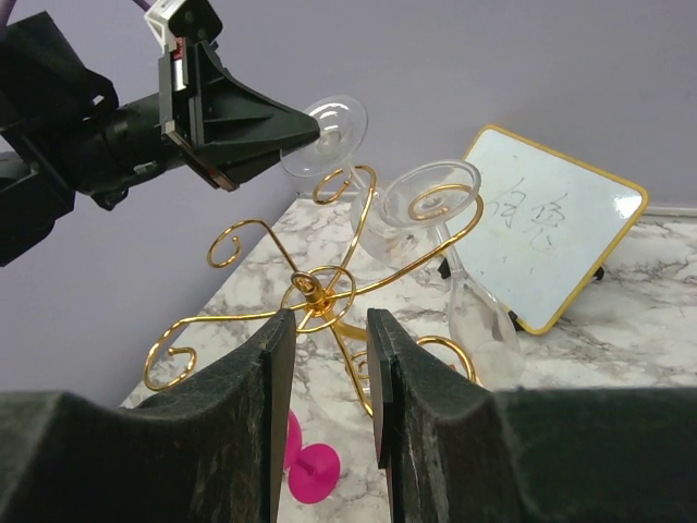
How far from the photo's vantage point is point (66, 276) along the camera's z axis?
0.735 metres

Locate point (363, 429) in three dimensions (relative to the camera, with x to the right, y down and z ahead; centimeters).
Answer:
(1.7, 22.0, 56.5)

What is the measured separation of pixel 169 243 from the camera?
0.874 m

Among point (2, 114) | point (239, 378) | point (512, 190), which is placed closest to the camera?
point (239, 378)

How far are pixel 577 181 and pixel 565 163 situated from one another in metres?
0.033

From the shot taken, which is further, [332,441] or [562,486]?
[332,441]

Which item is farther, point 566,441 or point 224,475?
point 224,475

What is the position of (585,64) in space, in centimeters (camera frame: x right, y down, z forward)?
(30.3, -25.6, 54.6)

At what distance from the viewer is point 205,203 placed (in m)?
0.927

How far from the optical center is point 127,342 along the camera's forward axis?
2.726 ft

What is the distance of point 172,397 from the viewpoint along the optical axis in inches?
2.93

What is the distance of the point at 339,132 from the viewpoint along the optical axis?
291 mm

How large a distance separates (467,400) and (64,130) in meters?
0.356

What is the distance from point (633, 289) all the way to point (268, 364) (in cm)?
59.6

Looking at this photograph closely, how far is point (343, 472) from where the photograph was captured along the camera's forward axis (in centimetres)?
53.6

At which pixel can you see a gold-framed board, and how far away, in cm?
(550, 234), 55.3 cm

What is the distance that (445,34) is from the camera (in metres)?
0.610

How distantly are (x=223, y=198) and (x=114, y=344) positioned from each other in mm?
373
